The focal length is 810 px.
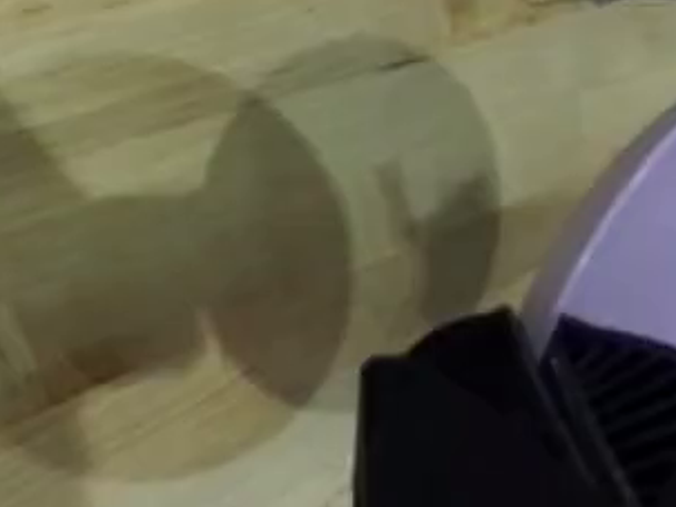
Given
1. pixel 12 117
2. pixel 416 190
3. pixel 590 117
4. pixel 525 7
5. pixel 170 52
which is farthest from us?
pixel 590 117

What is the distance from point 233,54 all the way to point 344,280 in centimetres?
12.0

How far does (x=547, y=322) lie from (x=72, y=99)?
0.689ft

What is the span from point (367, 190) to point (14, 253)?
0.168 metres

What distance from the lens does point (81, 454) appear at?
1.085 ft

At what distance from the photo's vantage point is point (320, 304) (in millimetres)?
391

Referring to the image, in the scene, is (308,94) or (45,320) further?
(308,94)

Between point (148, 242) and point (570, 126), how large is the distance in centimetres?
26.9

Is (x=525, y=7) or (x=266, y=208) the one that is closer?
(x=266, y=208)

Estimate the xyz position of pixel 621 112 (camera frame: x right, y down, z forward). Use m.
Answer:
(0.177, -0.087, 0.507)

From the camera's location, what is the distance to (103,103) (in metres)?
0.318

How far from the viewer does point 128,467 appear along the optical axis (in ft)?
1.126

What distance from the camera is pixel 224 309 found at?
1.185ft

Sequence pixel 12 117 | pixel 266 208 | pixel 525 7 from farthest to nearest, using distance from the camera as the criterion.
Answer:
pixel 525 7 > pixel 266 208 > pixel 12 117

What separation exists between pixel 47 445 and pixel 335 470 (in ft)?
0.484

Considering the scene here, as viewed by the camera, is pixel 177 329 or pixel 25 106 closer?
pixel 25 106

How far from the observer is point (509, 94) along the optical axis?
0.448m

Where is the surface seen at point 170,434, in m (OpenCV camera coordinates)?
(-0.073, 0.079, 0.353)

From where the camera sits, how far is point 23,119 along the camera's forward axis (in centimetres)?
30.2

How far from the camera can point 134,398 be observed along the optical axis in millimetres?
341

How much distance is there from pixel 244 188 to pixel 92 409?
0.113 metres

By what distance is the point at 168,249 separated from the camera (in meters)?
0.342

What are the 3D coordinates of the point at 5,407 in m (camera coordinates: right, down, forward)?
(-0.127, 0.059, 0.311)
